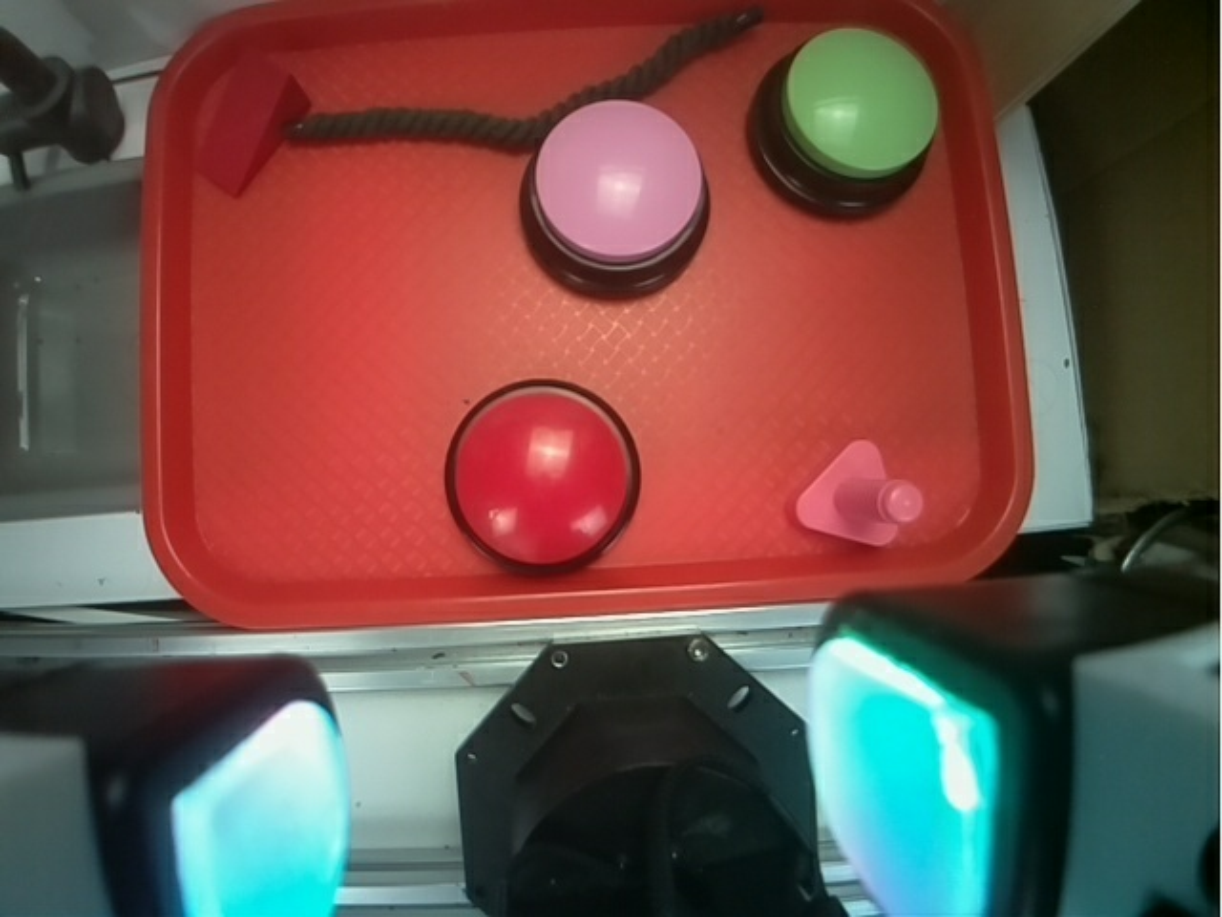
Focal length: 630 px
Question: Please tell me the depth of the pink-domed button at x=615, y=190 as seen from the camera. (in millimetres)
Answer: 258 mm.

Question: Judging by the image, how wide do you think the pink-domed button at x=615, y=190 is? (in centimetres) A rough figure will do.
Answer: 7 cm.

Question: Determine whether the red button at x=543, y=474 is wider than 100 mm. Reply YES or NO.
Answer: NO.

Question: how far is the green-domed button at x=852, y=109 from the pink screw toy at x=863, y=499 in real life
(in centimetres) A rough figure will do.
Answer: 17 cm.

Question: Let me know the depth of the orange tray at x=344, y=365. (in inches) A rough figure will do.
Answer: 11 in.

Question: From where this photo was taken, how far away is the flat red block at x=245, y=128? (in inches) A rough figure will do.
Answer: 11 in.

